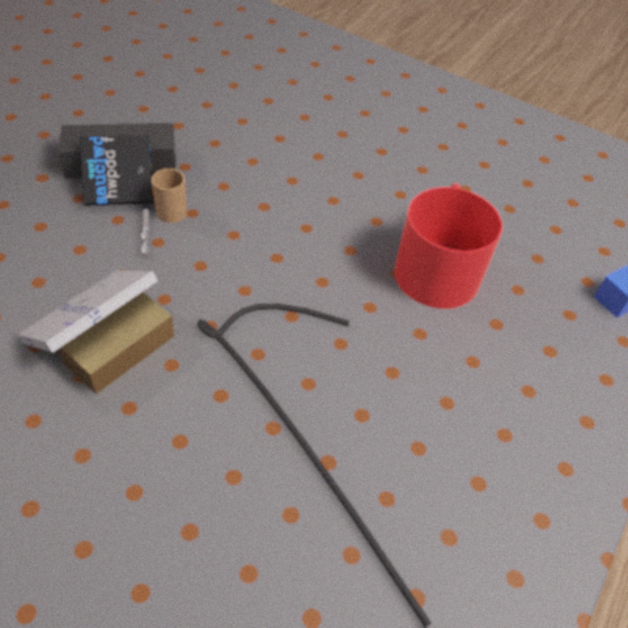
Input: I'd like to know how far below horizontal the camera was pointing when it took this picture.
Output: 50 degrees
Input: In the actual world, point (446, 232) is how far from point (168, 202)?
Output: 11 inches
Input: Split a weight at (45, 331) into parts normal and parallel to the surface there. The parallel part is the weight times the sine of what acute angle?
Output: 36 degrees
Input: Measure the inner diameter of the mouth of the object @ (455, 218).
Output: 3 inches
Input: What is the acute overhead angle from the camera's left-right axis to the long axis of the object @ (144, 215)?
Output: 81 degrees
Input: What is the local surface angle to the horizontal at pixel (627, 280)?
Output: 0 degrees
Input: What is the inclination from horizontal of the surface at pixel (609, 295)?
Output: 90 degrees
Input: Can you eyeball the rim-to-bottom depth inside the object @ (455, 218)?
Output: 3 inches
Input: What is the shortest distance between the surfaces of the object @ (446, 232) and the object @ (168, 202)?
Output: 9 inches
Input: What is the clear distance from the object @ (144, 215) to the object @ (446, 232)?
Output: 10 inches
